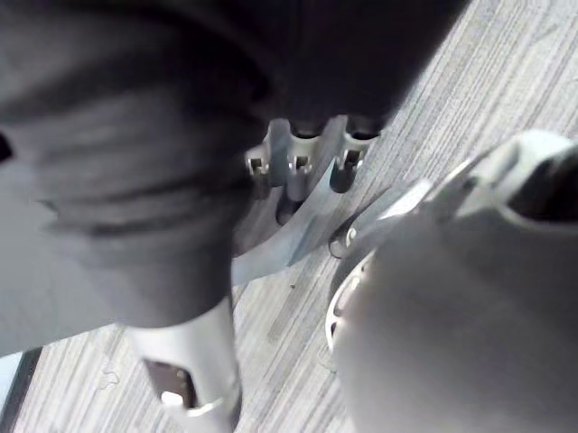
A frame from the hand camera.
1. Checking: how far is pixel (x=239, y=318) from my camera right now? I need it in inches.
I'd say 25.4 in.
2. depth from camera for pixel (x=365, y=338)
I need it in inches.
That's 4.7 in.
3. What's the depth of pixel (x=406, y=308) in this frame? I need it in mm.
Its depth is about 107 mm.
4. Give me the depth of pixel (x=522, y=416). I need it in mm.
It's about 93 mm away.
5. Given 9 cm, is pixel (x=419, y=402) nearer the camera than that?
No
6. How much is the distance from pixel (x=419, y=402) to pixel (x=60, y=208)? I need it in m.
Roughly 0.154 m.
